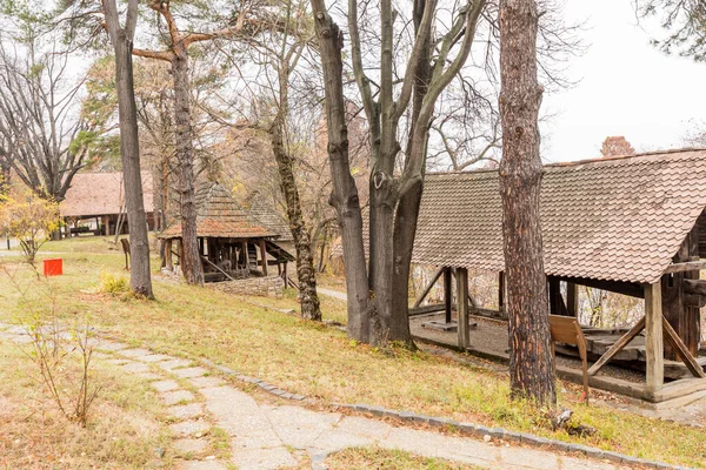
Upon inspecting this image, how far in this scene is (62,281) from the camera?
520 inches

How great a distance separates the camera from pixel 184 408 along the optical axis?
545 centimetres

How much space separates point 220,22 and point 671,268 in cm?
1268

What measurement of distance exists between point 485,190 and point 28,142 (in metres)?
29.8

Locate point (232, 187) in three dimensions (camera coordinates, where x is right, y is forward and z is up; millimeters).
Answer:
(-9040, 37938, 3572)

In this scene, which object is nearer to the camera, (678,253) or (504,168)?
(504,168)

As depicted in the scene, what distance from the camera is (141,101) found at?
25.0 meters

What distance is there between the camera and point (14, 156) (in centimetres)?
3231

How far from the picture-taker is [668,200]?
9.70 metres

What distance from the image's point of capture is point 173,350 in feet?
25.1

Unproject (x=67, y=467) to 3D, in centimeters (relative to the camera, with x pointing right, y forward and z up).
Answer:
(-214, 379, -174)

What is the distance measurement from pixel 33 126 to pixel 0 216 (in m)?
16.6

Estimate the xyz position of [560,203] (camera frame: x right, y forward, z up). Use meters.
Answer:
(4.84, 11.79, 0.73)

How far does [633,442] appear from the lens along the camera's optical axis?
19.0 feet

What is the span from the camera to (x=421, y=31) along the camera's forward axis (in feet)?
31.2

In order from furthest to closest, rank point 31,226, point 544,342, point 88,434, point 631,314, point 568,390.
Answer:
point 631,314
point 31,226
point 568,390
point 544,342
point 88,434

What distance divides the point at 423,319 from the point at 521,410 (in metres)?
11.1

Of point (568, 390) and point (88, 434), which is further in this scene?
point (568, 390)

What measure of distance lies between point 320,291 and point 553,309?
14.8 metres

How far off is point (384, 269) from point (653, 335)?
202 inches

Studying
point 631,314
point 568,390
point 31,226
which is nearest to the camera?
point 568,390

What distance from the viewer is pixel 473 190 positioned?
13977 millimetres

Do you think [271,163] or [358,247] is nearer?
[358,247]
